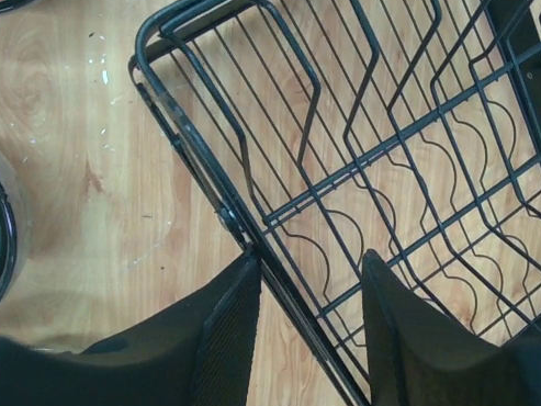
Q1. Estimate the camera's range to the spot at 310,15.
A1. 37.2 cm

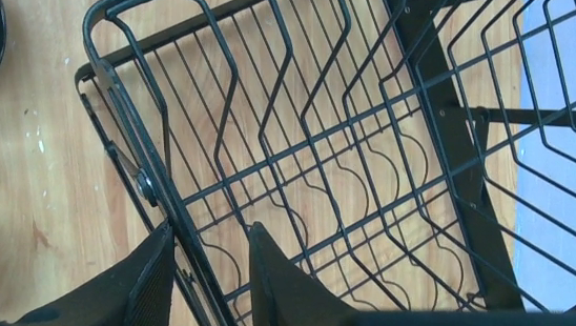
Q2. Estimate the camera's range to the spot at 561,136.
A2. 49.8 cm

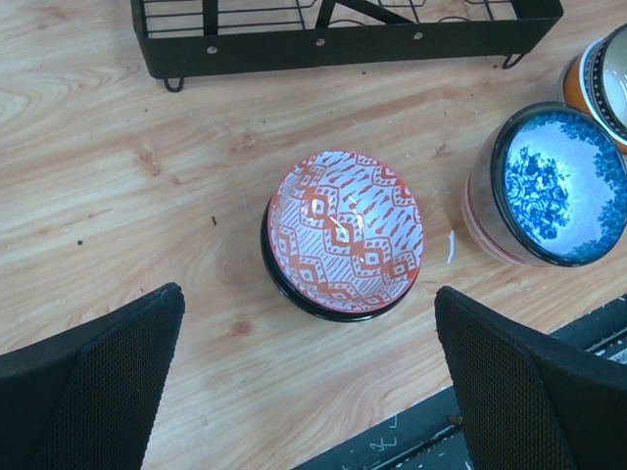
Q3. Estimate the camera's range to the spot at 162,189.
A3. 37.1 cm

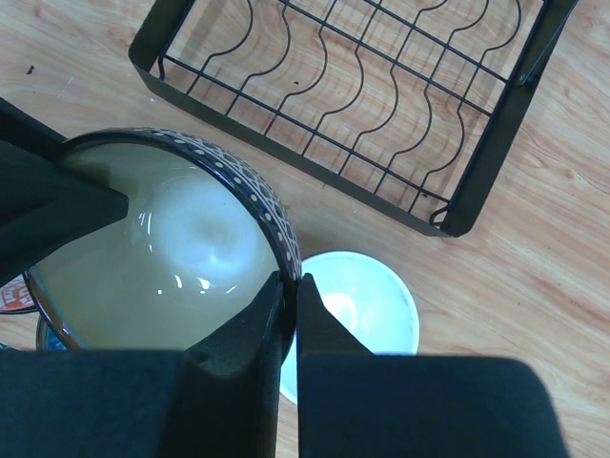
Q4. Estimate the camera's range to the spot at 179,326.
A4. 18.2 cm

